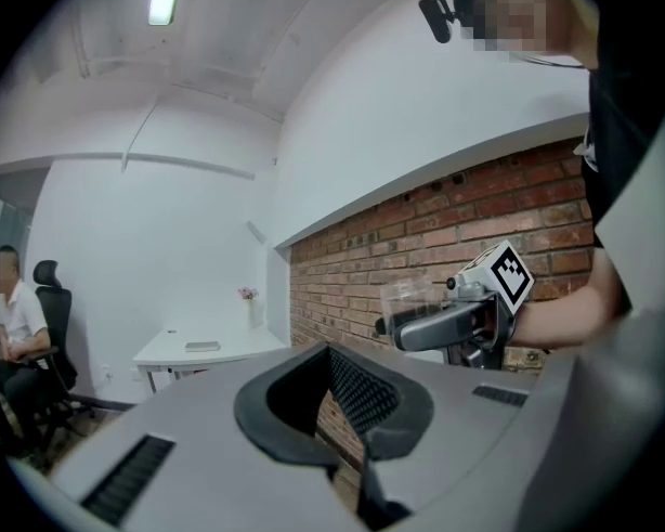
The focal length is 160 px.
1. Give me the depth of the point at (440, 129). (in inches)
12.8 in
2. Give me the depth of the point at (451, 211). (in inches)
17.3 in
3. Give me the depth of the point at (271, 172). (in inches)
52.6 in
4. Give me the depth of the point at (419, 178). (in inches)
17.0 in
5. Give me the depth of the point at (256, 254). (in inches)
53.0 in
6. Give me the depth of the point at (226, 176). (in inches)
47.4 in
